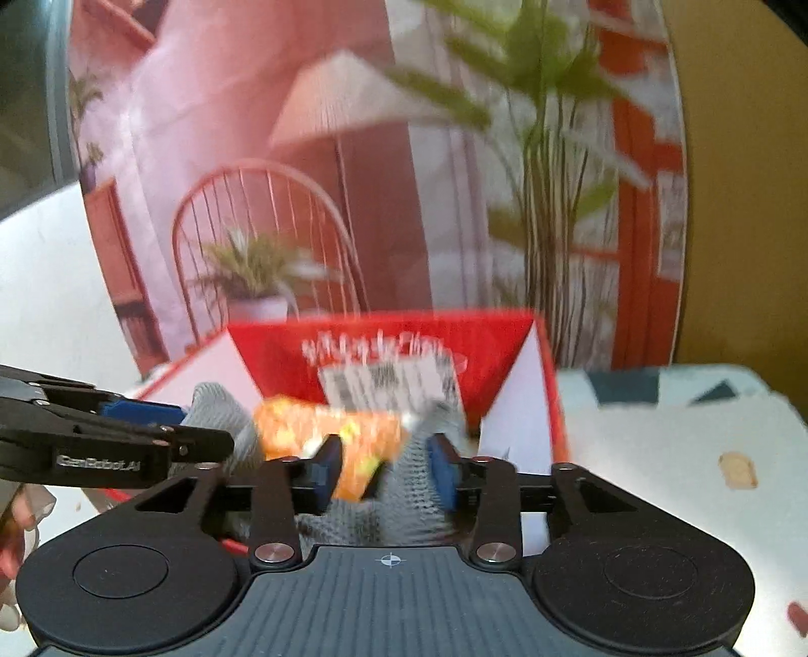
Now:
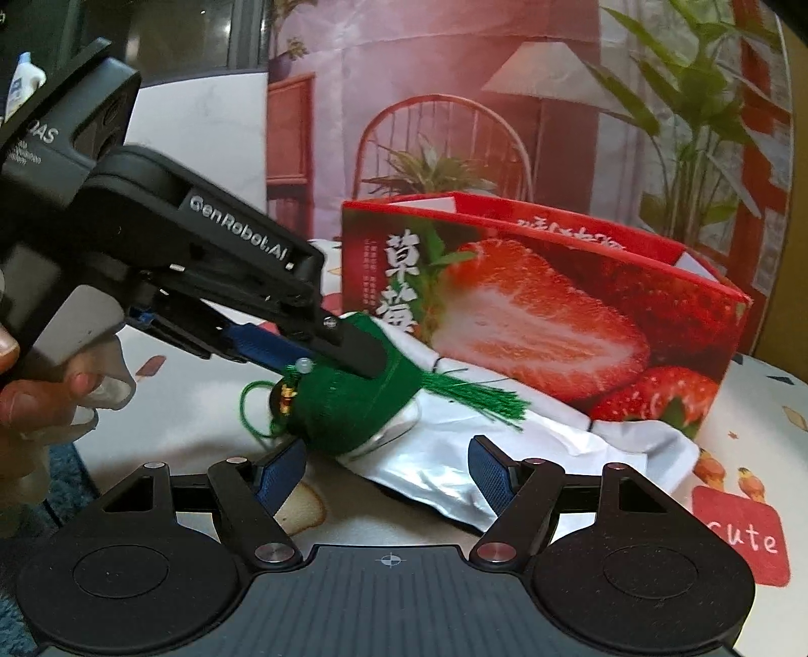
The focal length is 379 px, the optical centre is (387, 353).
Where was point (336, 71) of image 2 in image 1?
[132, 169]
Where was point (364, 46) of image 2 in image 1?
[150, 132]
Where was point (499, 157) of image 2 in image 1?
[307, 220]
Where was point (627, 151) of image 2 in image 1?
[455, 162]
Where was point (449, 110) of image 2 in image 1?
[241, 182]
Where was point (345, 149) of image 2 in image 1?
[163, 254]
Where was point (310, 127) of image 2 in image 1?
[127, 237]
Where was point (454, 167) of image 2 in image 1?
[265, 246]
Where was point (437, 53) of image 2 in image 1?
[215, 117]
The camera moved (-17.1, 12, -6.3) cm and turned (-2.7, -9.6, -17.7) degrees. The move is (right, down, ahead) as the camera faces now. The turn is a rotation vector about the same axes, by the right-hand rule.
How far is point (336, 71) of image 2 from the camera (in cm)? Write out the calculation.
Same point in image 1: (132, 169)
Lens distortion: too large to triangulate
Depth ≈ 71.8 cm
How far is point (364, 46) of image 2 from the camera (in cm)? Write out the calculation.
Same point in image 1: (150, 132)
Lens distortion: too large to triangulate
Depth ≈ 65.2 cm
